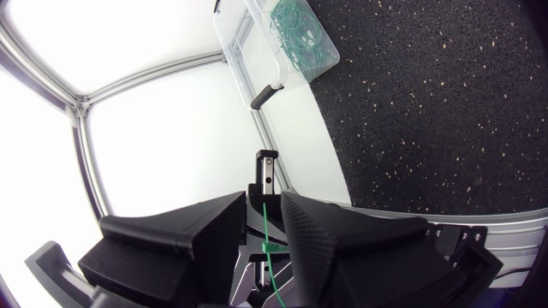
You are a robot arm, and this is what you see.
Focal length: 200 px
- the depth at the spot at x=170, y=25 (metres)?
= 0.492
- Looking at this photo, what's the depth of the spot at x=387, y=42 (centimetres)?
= 25.1
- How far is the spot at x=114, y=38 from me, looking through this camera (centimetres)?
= 39.7
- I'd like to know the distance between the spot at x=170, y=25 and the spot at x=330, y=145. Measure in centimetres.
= 62.5
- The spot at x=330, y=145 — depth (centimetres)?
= 50.9
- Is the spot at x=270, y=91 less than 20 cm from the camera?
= no
